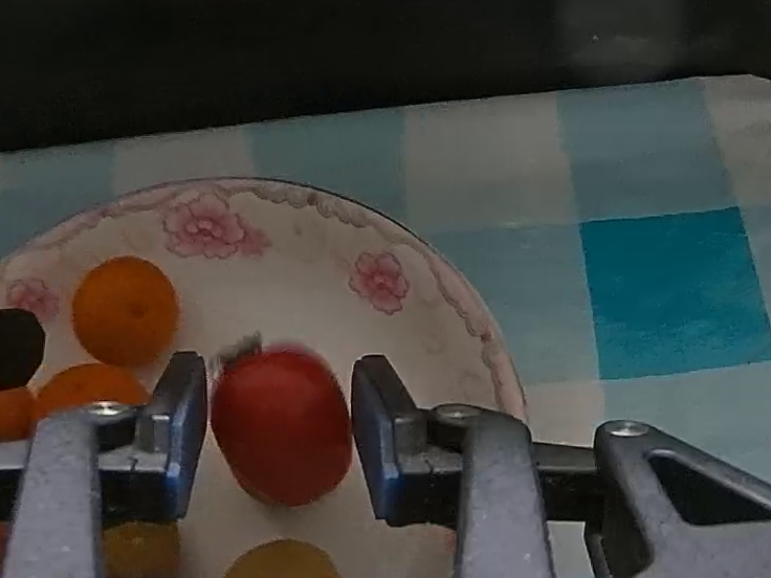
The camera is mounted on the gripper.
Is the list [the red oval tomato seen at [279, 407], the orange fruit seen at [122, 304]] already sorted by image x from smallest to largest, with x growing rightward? no
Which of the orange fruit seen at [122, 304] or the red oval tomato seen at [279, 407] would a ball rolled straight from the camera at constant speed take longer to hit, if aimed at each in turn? the orange fruit
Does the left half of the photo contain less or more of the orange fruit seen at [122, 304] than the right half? more
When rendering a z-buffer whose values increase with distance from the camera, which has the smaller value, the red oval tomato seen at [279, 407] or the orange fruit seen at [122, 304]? the red oval tomato
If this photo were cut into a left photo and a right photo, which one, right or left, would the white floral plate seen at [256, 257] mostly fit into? left
